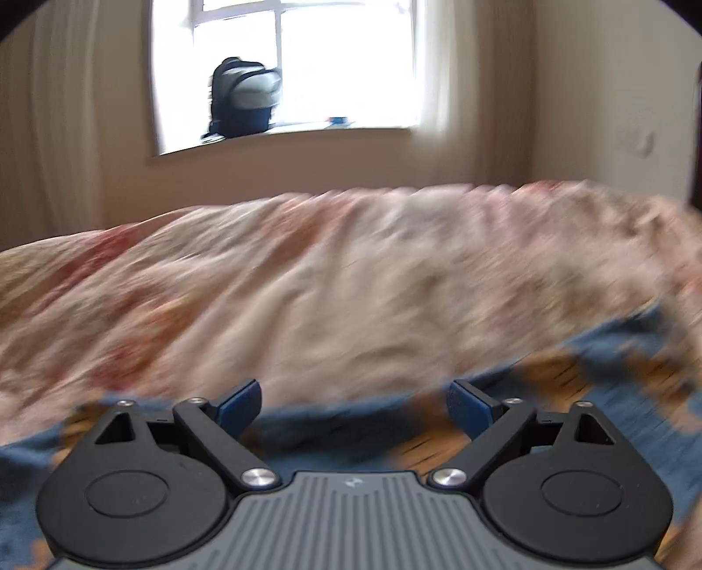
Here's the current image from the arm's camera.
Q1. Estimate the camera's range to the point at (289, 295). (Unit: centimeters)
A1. 24.2

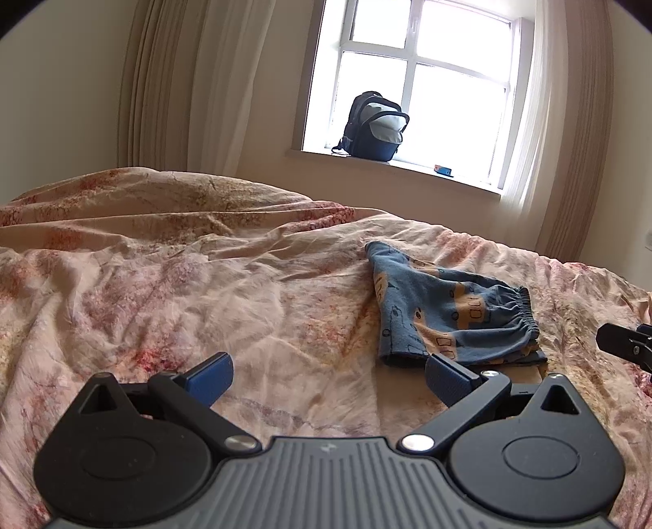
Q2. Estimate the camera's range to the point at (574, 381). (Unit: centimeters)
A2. 26.3

